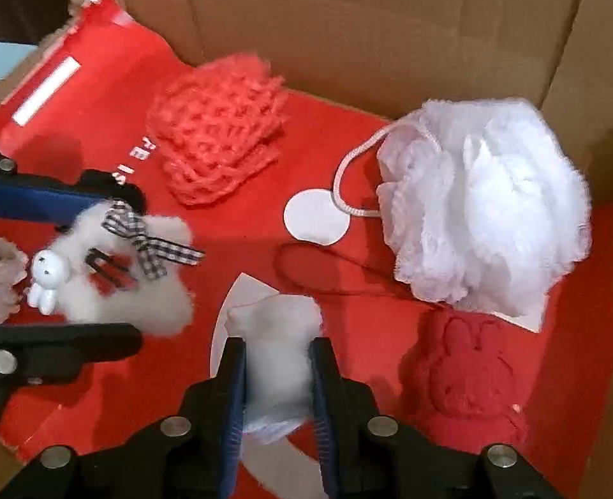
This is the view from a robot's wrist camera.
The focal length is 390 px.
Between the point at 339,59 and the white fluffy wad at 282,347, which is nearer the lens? The white fluffy wad at 282,347, it seems.
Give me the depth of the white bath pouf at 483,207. Approximately 0.12 meters.
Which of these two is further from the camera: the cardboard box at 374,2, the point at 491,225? The farther one is the cardboard box at 374,2.
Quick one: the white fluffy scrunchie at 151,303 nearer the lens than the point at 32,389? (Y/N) Y
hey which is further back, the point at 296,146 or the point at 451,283 The point at 296,146.
